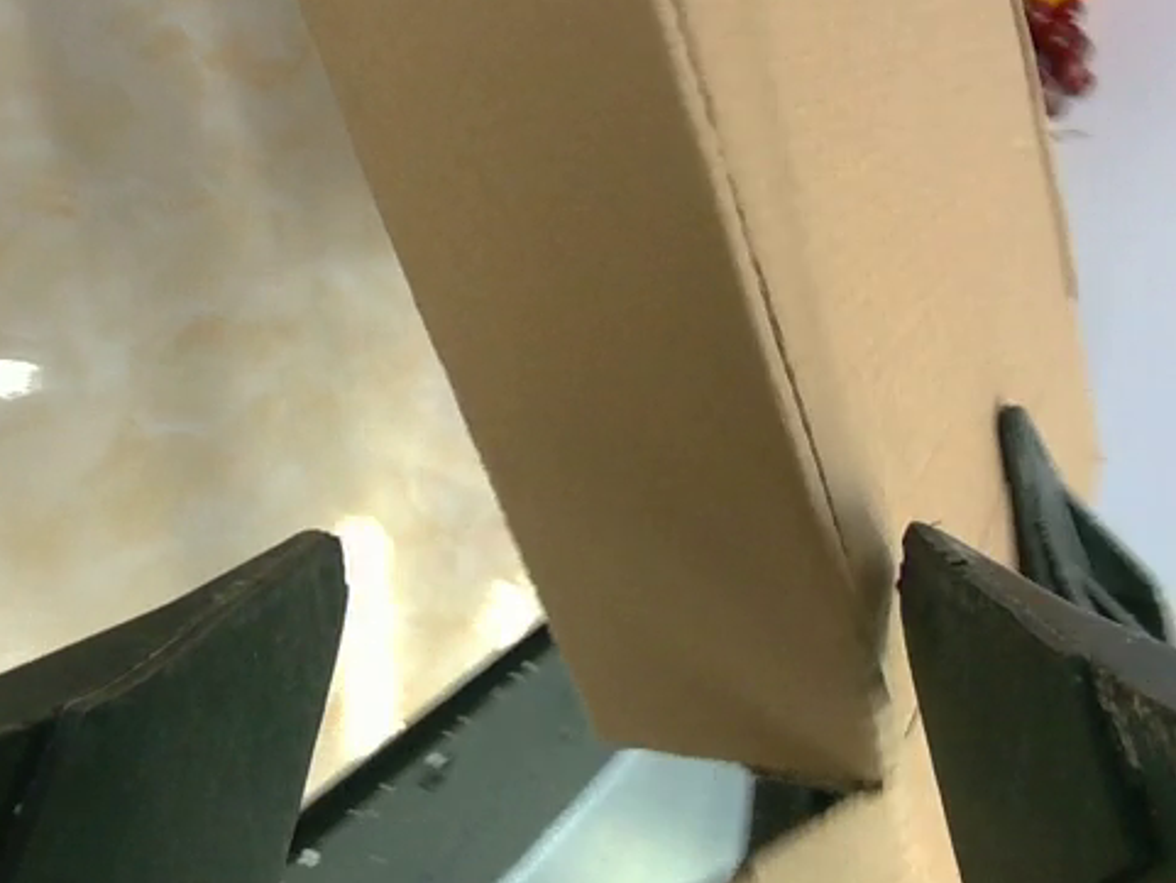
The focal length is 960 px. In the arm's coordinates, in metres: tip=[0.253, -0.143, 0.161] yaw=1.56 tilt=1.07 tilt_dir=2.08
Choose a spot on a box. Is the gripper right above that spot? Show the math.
Box: pixel (693, 111)
Going straight down, the gripper lands at: (617, 552)
Error right in the image ≈ -0.007 m, ignoring height (the point only appears right of the landing spot because of the viewpoint)
Error up in the image ≈ 0.067 m
Image right, in the arm's axes = (cos(yaw), sin(yaw)) = (cos(1.56), sin(1.56)) = (0.011, 1.000)
Image up, in the arm's axes = (-sin(yaw), cos(yaw)) = (-1.000, 0.011)
Move = error right * image right + error up * image up = -0.007 * (0.011, 1.000) + 0.067 * (-1.000, 0.011) = (-0.067, -0.006) m
New position = tip + move = (0.253, -0.143) + (-0.067, -0.006) = (0.186, -0.149) m
Distance to move = sqrt((-0.067)^2 + (-0.006)^2) = 0.067 m
Lined up (within 0.02 m)? 0.067 >= 0.02, so no
